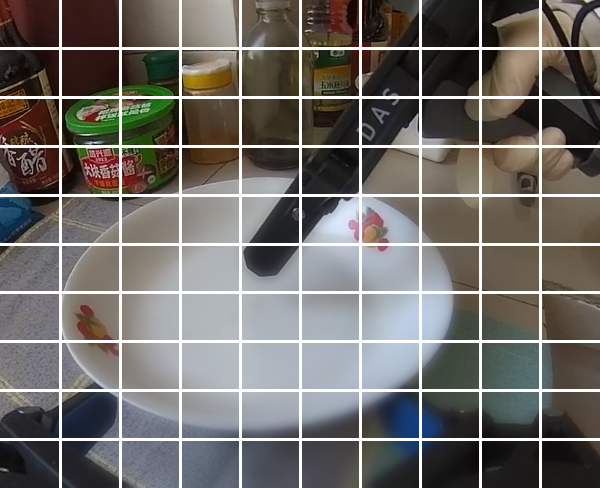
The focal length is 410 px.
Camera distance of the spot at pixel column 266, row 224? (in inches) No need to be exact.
7 inches.

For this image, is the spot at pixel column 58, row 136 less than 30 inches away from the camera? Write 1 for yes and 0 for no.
1

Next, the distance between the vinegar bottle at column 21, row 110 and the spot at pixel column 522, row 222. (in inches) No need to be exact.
18 inches.

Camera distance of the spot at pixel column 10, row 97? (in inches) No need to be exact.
11 inches.

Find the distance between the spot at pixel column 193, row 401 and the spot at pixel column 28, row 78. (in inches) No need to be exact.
13 inches.

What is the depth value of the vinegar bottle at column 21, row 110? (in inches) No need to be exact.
11 inches.

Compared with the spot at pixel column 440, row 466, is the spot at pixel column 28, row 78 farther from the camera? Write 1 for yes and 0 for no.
1

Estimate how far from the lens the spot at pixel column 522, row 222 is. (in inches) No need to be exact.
13 inches.

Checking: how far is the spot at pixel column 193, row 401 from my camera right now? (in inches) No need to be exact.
6 inches.

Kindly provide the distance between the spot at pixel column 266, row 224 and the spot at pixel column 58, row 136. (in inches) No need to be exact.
12 inches.

